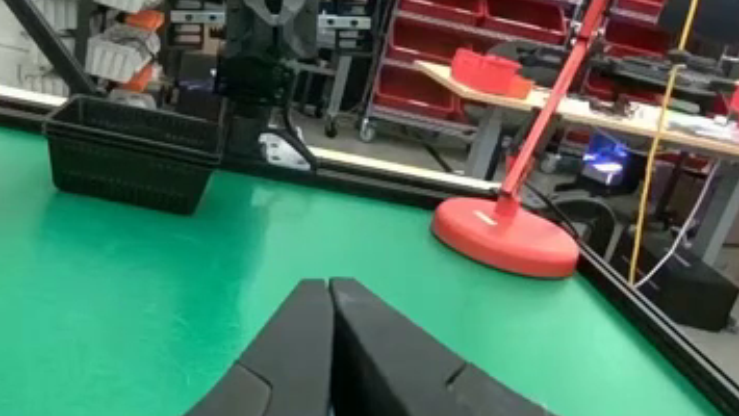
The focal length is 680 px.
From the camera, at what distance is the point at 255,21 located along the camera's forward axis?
1.769ft

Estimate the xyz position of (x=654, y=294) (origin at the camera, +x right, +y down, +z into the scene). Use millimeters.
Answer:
(1048, 322, 2747)

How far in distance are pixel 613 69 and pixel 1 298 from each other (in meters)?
3.379

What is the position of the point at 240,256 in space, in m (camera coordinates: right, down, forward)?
(-0.102, 0.038, 0.521)

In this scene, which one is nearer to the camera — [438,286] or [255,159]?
[438,286]

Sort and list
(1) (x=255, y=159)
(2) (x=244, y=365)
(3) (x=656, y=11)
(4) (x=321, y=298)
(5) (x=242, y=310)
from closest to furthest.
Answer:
(2) (x=244, y=365) < (4) (x=321, y=298) < (5) (x=242, y=310) < (1) (x=255, y=159) < (3) (x=656, y=11)

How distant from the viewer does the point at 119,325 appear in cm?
38.9

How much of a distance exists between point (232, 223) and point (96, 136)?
0.447 feet

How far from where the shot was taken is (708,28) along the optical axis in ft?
12.353

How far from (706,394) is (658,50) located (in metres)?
3.814

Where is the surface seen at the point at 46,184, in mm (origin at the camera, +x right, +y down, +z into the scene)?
(-278, -20, 548)

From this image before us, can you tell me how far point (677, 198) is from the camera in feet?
11.899

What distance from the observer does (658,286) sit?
274.4 centimetres

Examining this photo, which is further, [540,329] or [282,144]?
[282,144]

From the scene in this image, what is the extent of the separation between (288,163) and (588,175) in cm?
338.7

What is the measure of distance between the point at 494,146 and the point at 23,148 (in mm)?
2216

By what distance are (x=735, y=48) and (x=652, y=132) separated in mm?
1809

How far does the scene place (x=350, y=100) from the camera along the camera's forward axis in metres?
4.088

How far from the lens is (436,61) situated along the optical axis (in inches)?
152.57

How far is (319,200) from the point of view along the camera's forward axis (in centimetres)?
69.4

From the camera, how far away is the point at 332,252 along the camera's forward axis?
0.578 m

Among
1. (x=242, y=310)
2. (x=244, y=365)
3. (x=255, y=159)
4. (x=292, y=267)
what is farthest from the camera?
(x=255, y=159)

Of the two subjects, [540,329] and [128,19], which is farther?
[128,19]
